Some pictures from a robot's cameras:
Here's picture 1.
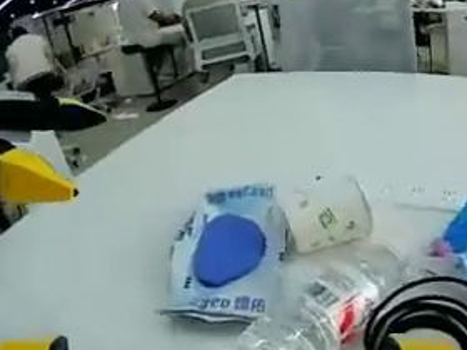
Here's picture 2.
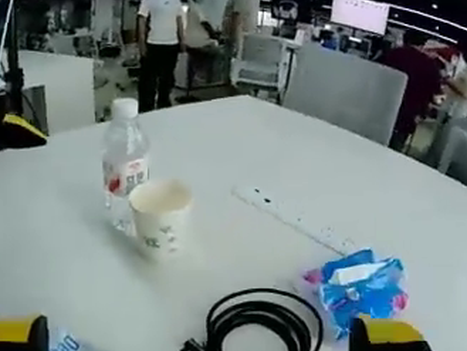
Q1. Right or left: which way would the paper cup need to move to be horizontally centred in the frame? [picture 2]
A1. Right.

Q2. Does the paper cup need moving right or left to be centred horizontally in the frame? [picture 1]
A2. Left.

